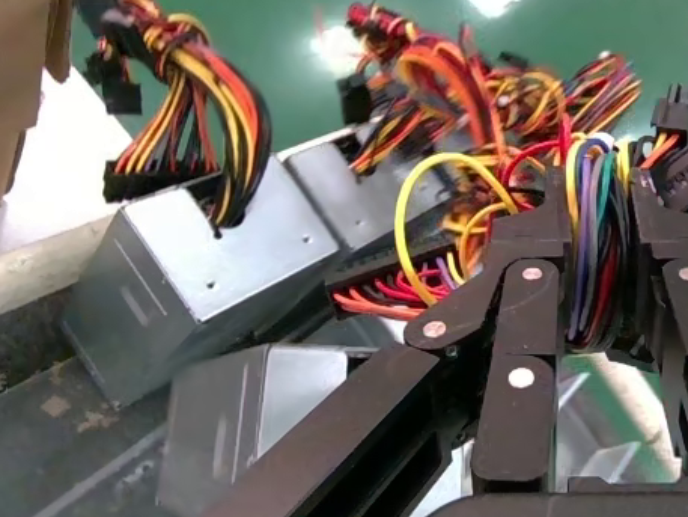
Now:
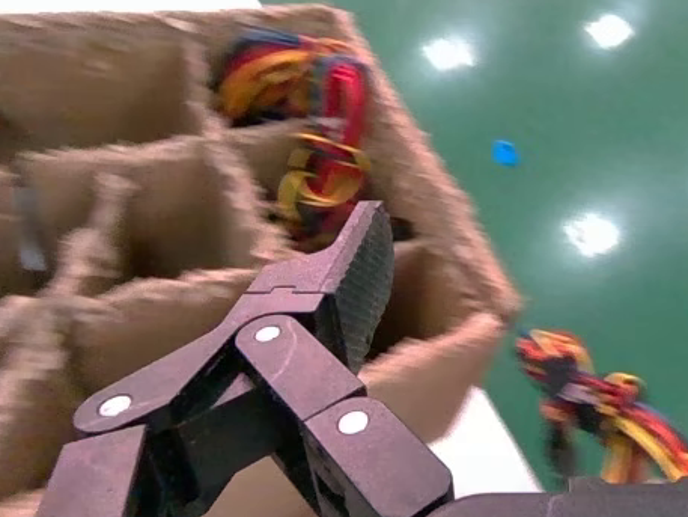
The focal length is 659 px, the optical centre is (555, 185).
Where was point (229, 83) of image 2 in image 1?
out of view
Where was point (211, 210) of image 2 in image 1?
out of view
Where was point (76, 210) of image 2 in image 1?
out of view
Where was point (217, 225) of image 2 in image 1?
out of view
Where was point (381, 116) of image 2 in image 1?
out of view
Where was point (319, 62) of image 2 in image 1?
out of view
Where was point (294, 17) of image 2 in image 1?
out of view
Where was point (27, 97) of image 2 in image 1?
out of view
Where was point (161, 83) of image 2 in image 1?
out of view
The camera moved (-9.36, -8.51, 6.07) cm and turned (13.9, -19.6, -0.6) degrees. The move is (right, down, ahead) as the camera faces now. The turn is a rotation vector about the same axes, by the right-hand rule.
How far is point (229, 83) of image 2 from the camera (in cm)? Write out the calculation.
Same point in image 1: out of view, so can't triangulate
Estimated depth ≈ 41.0 cm
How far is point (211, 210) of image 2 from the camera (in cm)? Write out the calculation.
Same point in image 1: out of view, so can't triangulate
Estimated depth ≈ 40.0 cm
